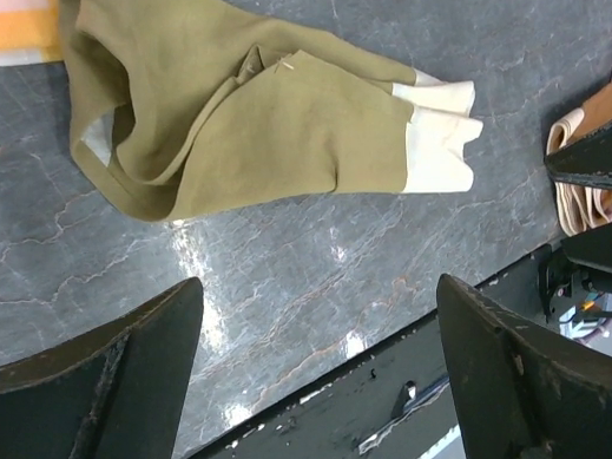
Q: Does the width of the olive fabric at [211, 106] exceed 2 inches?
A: Yes.
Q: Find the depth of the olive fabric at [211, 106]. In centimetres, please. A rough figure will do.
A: It's roughly 23 centimetres from the lens.
